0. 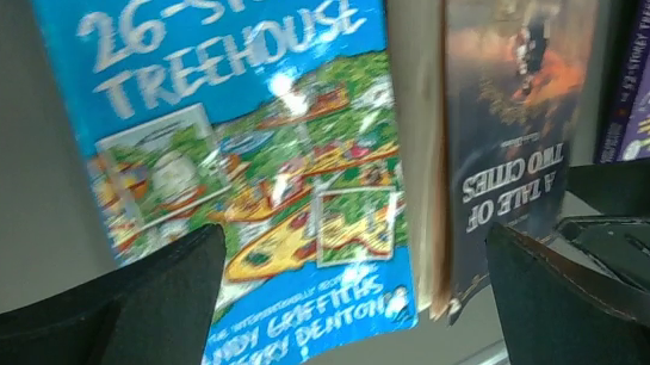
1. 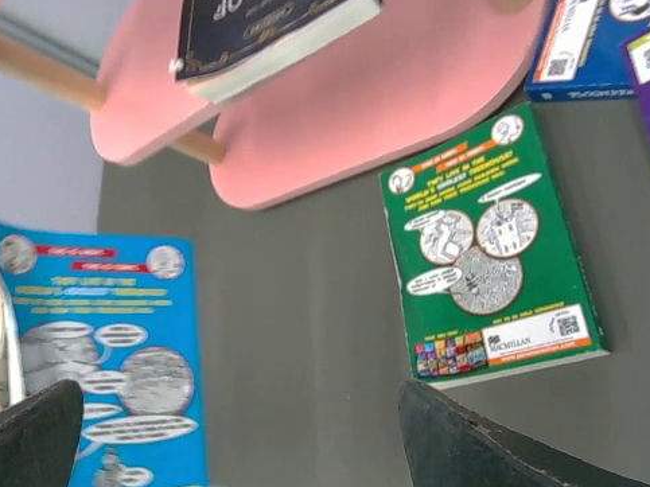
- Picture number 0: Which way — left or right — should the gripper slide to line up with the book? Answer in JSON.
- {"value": "left"}
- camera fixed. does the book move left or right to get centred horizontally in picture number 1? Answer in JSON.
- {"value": "left"}
